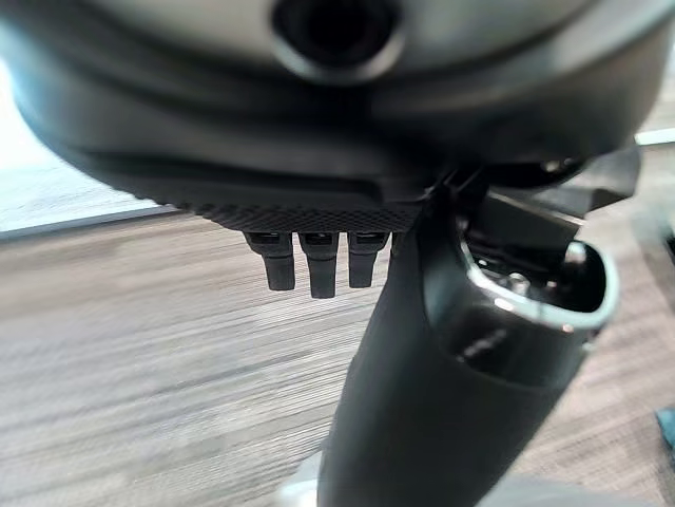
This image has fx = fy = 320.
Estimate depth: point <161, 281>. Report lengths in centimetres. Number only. 53.7
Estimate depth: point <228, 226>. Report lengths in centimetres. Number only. 8.9
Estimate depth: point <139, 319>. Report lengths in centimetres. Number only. 51.2
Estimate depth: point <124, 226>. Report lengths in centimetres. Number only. 54.9
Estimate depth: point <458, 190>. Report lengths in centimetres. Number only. 6.5
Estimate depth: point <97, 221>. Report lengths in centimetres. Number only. 54.4
